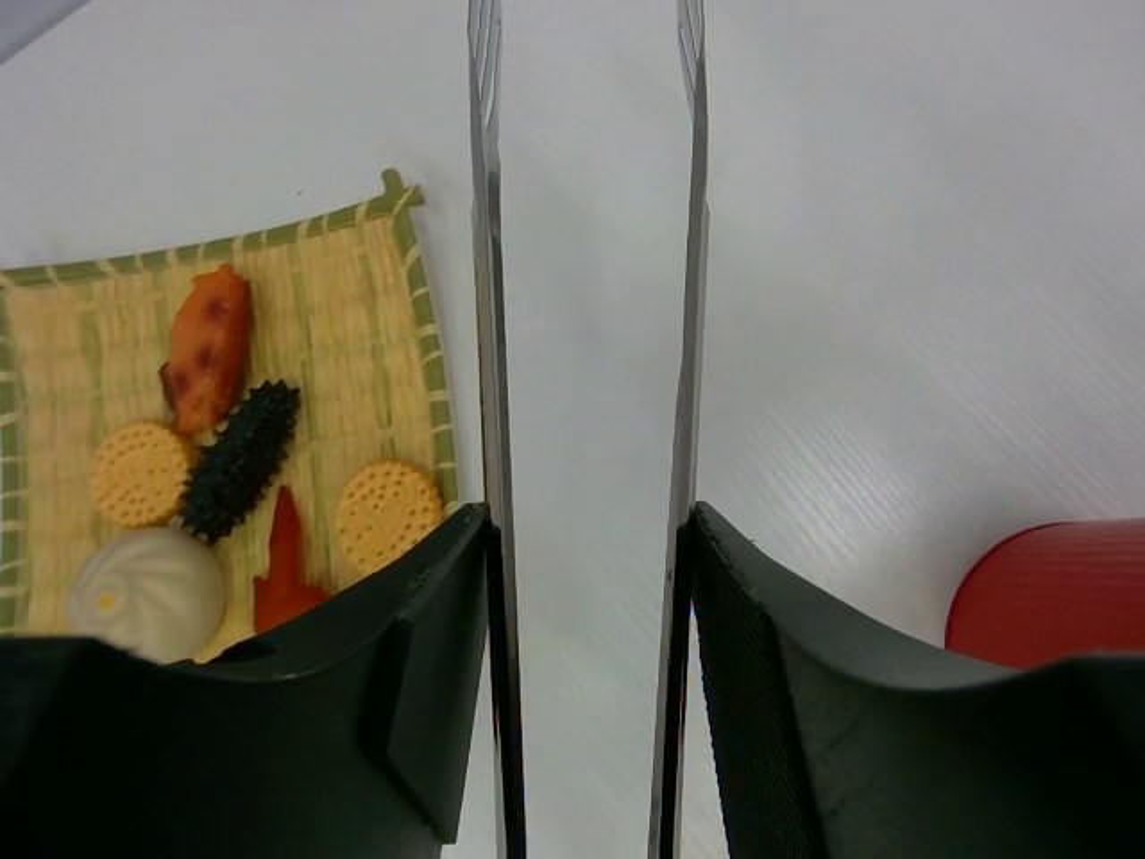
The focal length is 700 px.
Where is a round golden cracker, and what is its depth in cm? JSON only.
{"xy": [390, 505], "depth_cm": 28.6}
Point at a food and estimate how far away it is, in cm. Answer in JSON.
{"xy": [204, 374], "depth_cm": 30.3}
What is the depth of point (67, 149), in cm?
35.9
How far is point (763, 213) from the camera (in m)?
0.314
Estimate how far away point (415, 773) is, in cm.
8.8
